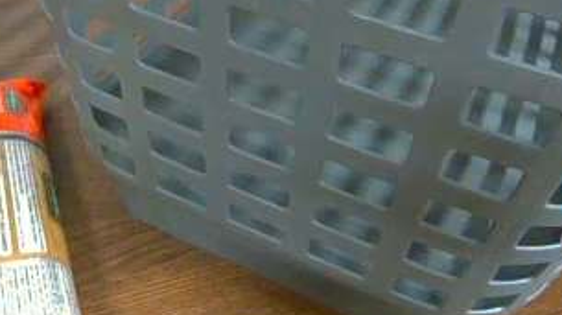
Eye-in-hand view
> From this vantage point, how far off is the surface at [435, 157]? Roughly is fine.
17cm
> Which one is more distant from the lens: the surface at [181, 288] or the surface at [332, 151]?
the surface at [181, 288]
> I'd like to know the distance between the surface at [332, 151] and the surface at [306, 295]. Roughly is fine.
11cm
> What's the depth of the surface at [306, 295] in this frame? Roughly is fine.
28cm
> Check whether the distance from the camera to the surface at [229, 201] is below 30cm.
yep
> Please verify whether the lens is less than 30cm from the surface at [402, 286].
yep
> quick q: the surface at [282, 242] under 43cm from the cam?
yep
